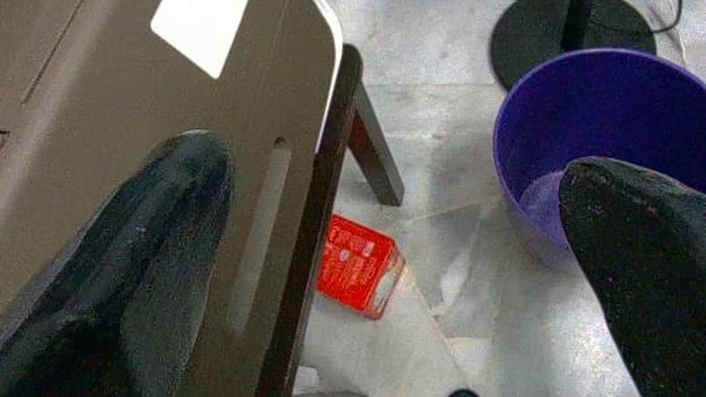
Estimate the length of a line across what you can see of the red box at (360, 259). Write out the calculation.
Physical span ≈ 10.9 cm
Edge pixels: (342, 301), (373, 230)
Span in pixels = √((373 - 342)² + (301 - 230)²) = 77 px
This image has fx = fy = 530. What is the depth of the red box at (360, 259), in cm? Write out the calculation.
Distance = focal length · physical span / span in pixels = 530 · 10.9 / 77 = 75.0 cm
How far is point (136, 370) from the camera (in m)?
0.065
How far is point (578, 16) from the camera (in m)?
0.866
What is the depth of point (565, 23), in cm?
90.1
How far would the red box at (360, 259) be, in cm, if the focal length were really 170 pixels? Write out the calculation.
Distance = focal length · physical span / span in pixels = 170 · 10.9 / 77 = 24.1 cm
